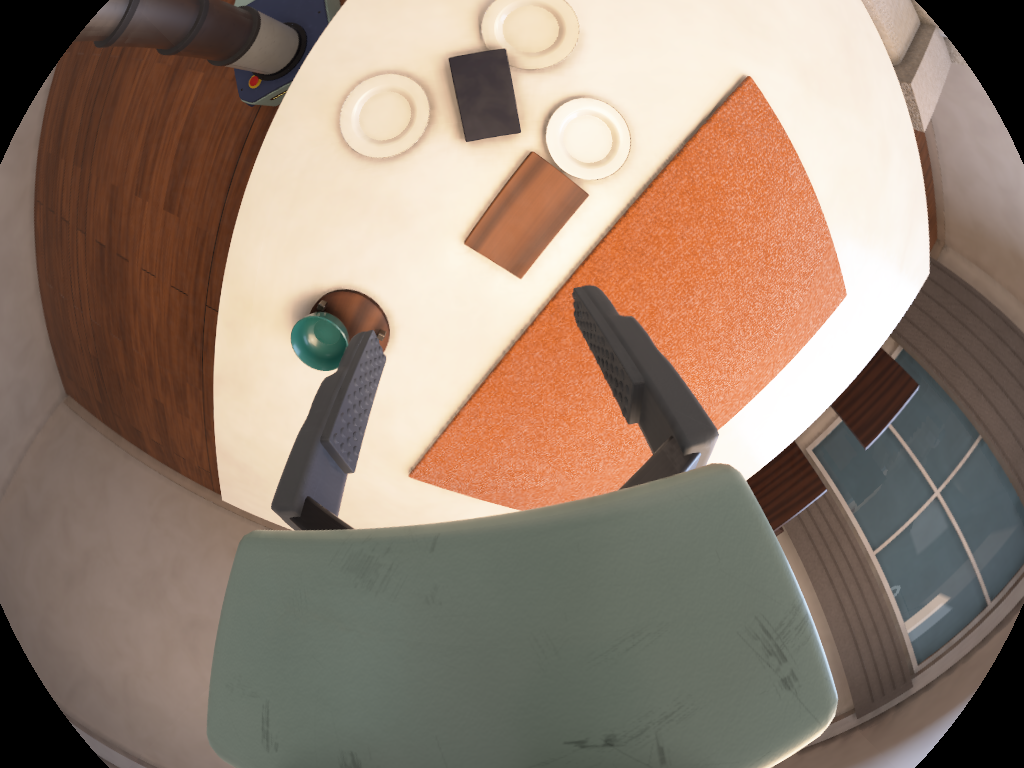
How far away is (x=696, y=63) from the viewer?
27.3 cm

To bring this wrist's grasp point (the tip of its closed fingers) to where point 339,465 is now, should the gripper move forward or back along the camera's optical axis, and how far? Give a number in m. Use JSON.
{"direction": "back", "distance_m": 0.044}

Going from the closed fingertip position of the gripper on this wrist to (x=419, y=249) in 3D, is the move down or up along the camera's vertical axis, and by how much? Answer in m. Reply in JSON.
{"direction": "up", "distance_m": 0.168}

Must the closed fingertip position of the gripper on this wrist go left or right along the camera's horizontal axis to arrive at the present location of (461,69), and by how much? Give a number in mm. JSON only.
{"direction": "left", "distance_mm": 45}

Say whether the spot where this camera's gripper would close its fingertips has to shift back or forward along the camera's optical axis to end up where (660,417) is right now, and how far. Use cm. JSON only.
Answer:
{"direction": "back", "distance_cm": 5.8}

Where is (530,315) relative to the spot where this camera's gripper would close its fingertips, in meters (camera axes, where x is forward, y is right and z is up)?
(0.399, 0.045, 0.086)

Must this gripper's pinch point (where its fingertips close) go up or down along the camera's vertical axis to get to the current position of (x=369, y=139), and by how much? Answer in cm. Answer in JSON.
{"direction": "up", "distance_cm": 29.1}

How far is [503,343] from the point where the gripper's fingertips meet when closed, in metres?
0.430

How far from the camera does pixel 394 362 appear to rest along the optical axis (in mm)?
558

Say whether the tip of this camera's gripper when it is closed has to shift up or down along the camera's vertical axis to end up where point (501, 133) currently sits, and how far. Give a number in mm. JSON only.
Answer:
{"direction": "up", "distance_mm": 284}

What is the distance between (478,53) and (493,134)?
4.49 inches

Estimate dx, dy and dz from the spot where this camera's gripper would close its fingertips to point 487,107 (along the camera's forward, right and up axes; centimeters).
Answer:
(17.7, -1.5, 31.0)

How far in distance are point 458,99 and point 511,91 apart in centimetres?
6.5

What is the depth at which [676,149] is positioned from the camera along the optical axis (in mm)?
368

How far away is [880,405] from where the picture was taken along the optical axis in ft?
3.073

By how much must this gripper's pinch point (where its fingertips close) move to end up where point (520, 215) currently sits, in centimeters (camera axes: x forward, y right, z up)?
(28.3, 2.7, 20.3)

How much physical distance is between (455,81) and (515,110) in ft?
0.274

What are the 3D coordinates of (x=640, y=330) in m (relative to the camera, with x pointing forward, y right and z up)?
(0.096, 0.039, 0.016)

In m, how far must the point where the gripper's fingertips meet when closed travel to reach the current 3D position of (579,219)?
0.389

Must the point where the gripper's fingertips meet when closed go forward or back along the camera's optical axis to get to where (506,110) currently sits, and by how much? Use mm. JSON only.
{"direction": "forward", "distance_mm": 182}
